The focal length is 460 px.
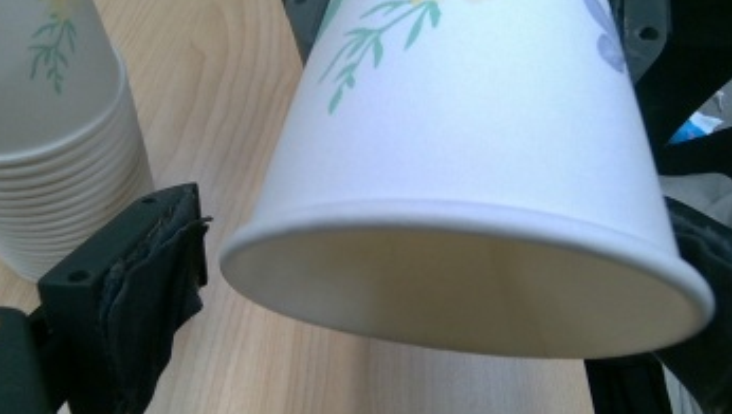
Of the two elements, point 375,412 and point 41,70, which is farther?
point 375,412

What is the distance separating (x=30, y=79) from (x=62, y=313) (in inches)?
3.69

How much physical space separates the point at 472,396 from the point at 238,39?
0.28 m

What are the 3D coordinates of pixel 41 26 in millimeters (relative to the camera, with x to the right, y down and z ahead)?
(-86, -48, 117)

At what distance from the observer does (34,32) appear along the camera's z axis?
0.383 feet

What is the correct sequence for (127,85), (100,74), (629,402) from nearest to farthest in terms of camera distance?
1. (100,74)
2. (127,85)
3. (629,402)

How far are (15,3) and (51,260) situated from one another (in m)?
0.12

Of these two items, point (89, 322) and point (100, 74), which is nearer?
point (89, 322)

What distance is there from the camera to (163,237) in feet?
0.25

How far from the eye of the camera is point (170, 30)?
317 mm

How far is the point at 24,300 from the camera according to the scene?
20.0 centimetres

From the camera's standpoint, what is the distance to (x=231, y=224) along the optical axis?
0.803ft

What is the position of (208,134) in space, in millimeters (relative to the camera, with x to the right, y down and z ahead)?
(-95, -44, 274)

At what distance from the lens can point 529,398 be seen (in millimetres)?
230

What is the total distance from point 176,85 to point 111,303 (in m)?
0.26

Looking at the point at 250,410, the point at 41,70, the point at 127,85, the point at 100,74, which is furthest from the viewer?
the point at 250,410

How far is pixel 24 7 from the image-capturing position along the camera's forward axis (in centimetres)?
11.2

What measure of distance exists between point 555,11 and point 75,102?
137mm

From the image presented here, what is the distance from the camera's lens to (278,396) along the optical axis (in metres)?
0.20

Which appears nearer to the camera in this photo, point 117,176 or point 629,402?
point 117,176

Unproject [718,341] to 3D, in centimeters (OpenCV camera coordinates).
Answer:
(5.2, 2.0, 7.0)

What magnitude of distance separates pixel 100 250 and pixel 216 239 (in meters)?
0.17

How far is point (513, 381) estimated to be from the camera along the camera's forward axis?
233mm
